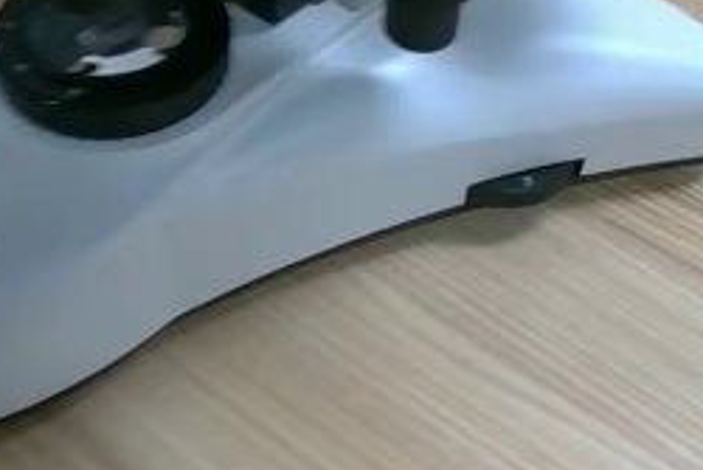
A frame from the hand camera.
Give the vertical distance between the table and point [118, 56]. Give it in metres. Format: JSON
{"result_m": 0.084}

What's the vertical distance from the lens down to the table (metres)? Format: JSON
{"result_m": 0.289}

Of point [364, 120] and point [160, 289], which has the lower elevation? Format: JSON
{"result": "point [160, 289]"}

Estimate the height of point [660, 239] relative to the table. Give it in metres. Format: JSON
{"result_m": 0.000}

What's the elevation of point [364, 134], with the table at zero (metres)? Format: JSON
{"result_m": 0.055}

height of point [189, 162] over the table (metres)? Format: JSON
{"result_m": 0.066}

